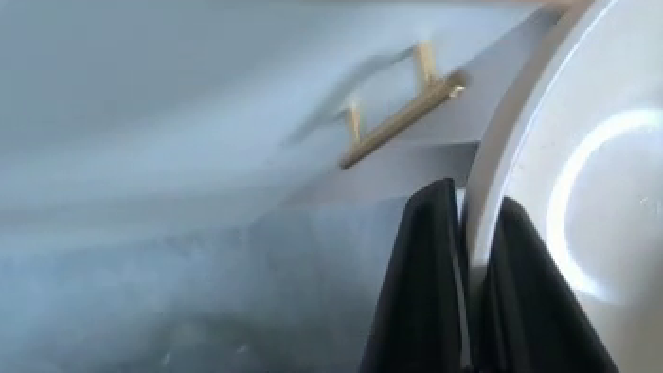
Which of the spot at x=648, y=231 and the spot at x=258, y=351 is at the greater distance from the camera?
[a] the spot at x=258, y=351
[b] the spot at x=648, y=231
a
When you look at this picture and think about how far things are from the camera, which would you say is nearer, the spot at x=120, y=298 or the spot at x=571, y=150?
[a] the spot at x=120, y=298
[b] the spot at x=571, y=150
b
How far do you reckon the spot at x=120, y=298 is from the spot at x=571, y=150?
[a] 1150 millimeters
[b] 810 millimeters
b
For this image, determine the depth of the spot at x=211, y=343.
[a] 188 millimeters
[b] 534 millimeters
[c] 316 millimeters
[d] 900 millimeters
d
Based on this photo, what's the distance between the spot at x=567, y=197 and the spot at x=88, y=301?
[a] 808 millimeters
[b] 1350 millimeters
a
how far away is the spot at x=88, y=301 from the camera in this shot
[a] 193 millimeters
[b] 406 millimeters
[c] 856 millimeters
c
